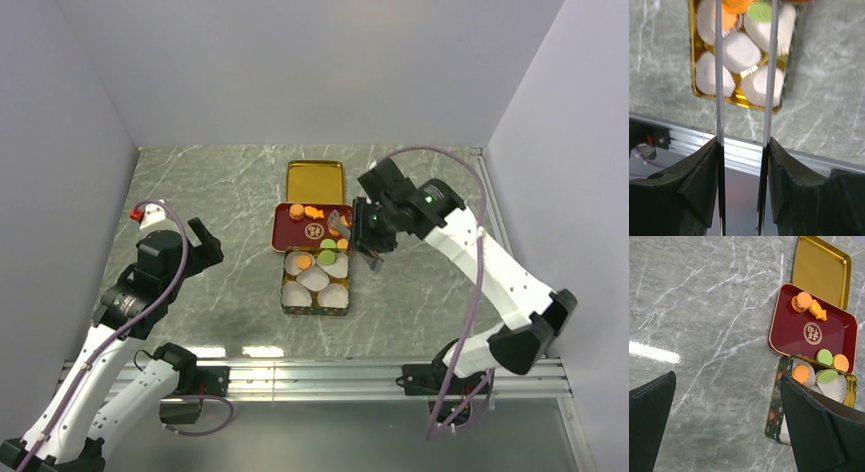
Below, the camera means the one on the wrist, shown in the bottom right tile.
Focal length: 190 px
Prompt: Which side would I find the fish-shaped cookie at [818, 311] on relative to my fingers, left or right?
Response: right

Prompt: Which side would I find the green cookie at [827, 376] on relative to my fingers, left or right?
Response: right

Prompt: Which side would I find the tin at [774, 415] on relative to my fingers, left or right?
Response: right

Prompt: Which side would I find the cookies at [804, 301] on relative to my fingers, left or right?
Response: right

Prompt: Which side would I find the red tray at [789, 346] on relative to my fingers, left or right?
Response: right

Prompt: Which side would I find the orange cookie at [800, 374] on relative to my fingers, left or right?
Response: right

